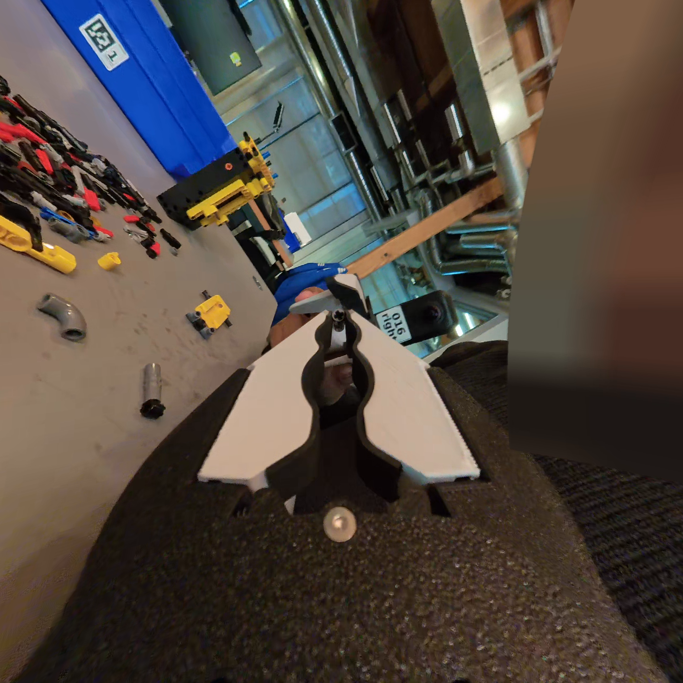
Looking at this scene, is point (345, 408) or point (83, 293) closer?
point (83, 293)

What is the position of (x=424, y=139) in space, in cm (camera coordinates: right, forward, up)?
(114.2, 392.2, 276.3)

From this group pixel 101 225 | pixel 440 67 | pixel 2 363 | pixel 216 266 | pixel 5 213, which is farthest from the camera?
pixel 440 67

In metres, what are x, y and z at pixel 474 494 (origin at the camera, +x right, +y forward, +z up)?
(0.028, 0.061, -0.032)

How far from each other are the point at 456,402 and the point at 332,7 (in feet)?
19.069

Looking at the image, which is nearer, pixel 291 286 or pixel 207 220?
pixel 207 220

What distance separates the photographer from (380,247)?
9.481 feet

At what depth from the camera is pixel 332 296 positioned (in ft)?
0.715

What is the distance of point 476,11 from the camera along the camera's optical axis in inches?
77.08

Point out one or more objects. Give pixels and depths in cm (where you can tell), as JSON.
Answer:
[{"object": "table", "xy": [92, 425], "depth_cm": 11.2}, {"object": "small grey connector", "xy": [338, 318]}]

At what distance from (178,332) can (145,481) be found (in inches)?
6.45

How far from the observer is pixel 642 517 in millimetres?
142

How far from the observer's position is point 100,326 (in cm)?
14.2

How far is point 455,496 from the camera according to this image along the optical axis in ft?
0.197

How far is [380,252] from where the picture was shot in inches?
114.14

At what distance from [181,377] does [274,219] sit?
1591mm

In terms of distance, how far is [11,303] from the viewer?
0.109 metres

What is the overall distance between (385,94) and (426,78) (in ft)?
2.405
